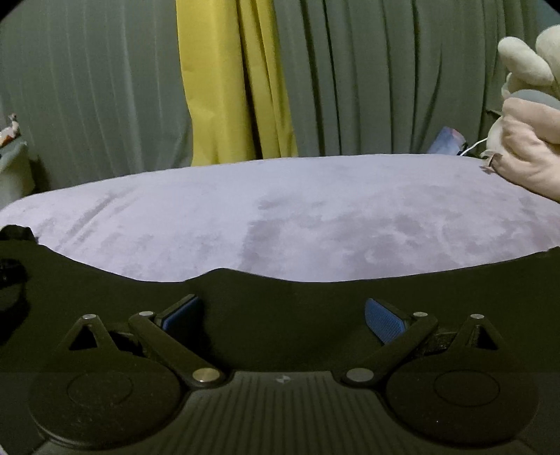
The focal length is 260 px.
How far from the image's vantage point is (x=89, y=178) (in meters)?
1.09

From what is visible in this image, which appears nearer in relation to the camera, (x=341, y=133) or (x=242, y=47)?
(x=242, y=47)

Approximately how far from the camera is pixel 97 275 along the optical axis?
0.17 meters

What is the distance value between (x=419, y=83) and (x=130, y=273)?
105.8 cm

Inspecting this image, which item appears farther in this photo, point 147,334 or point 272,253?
point 272,253

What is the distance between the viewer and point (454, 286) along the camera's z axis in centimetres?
13.4

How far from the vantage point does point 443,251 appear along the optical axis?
0.586ft

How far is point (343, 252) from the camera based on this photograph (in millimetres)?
191

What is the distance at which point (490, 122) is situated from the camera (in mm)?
750

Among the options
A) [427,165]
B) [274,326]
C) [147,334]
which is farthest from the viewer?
[427,165]

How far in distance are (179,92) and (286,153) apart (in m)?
0.47

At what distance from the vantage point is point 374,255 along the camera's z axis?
0.608ft

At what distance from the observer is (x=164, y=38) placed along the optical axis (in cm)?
65.1

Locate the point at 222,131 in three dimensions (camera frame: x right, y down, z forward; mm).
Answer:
(-211, -359, 819)

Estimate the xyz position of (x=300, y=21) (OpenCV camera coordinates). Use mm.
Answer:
(52, -710, 640)

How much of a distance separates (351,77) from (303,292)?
89.7 cm

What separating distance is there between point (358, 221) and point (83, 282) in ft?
0.78

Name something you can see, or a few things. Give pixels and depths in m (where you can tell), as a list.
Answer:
- pale cushion (11, 172)
- yellow panel (238, 91): 0.760 m
- pants (280, 308): 0.137 m
- plush toy (529, 116)
- bed cover (298, 210): 0.239 m
